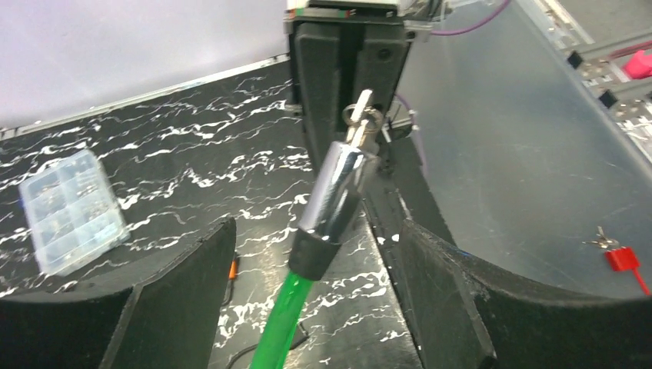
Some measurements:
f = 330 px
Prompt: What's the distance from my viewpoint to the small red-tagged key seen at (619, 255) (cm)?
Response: 50.3

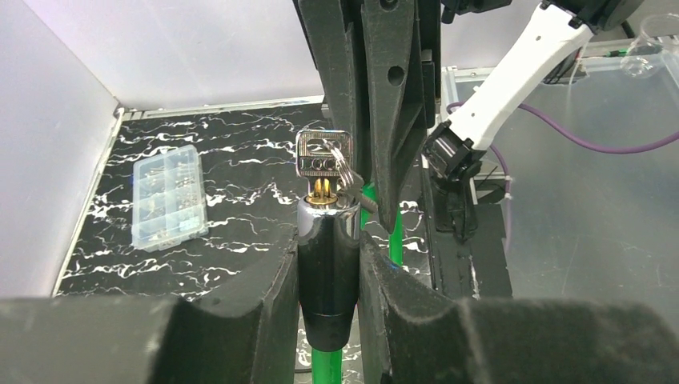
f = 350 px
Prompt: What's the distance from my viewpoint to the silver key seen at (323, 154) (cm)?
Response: 11.1

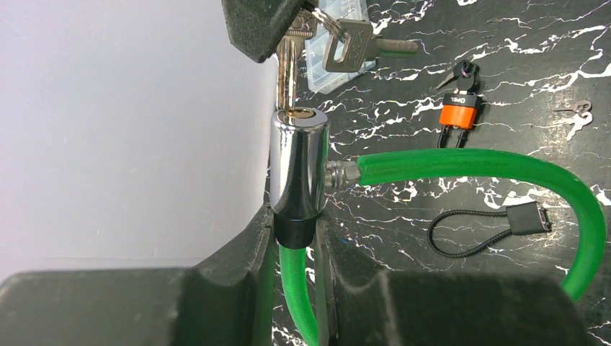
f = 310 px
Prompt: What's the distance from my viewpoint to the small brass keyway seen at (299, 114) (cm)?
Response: 11.1

